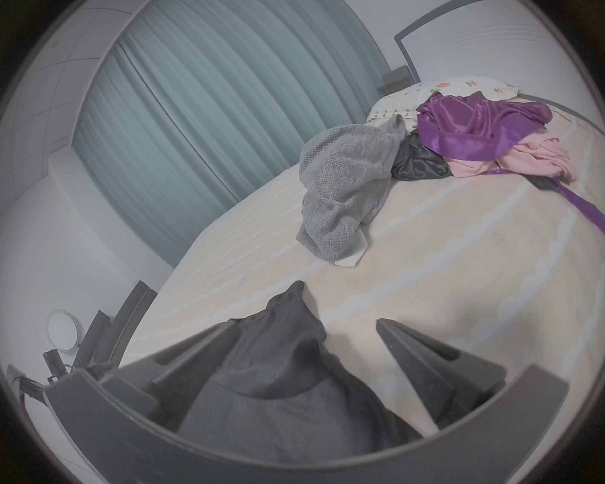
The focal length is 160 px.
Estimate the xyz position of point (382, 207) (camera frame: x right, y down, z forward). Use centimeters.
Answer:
(12.0, -5.2, 22.7)

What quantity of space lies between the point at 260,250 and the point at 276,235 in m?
0.046

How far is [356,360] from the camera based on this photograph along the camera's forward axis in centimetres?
11.0

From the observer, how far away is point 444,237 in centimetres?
13.7

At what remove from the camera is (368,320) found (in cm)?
12.9

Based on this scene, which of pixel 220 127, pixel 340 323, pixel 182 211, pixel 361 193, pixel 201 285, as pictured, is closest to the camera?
pixel 340 323

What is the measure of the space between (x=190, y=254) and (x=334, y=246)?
0.989 metres

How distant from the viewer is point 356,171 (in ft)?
0.678

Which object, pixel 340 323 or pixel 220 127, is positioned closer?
pixel 340 323

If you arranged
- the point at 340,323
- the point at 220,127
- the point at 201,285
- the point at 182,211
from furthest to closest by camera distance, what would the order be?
the point at 182,211, the point at 220,127, the point at 201,285, the point at 340,323

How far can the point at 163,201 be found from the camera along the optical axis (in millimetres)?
1427

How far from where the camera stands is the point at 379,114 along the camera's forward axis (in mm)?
708

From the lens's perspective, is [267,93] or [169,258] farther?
[169,258]

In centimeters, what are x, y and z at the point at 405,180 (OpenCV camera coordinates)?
(17.5, -10.4, 23.8)

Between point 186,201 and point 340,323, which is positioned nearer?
point 340,323

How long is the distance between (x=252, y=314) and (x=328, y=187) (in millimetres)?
201

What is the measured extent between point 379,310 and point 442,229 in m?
0.113

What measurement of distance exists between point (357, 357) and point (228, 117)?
1.540m

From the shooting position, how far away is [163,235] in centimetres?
171.7

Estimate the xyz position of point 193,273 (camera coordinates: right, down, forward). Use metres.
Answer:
(-0.417, 0.121, 0.549)

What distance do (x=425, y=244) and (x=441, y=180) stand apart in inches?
5.22

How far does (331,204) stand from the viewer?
177 mm

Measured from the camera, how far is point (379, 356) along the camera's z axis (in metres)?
0.103
